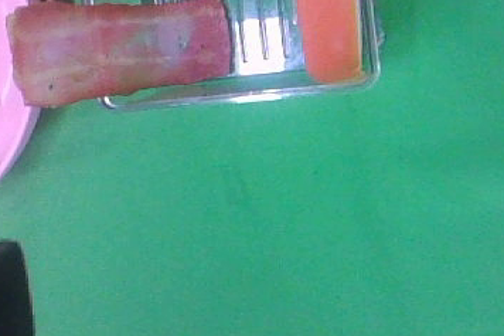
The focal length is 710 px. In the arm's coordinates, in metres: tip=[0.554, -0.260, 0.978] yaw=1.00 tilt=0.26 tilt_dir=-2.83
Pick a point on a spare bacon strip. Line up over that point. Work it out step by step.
Spare bacon strip: pixel (119, 47)
Spot straight below the gripper: (360, 65)
Error right in the image ≈ -0.111 m
Error up in the image ≈ 0.010 m
Image right, in the arm's axes = (cos(yaw), sin(yaw)) = (cos(1.00), sin(1.00)) = (0.540, 0.841)
Image up, in the arm's axes = (-sin(yaw), cos(yaw)) = (-0.841, 0.540)
Move = error right * image right + error up * image up = -0.111 * (0.540, 0.841) + 0.010 * (-0.841, 0.540) = (-0.068, -0.088) m
New position = tip + move = (0.554, -0.260) + (-0.068, -0.088) = (0.486, -0.348) m
Length of the move = sqrt((-0.068)^2 + (-0.088)^2) = 0.111 m
Already lined up (within 0.02 m)? 0.111 >= 0.02, so no
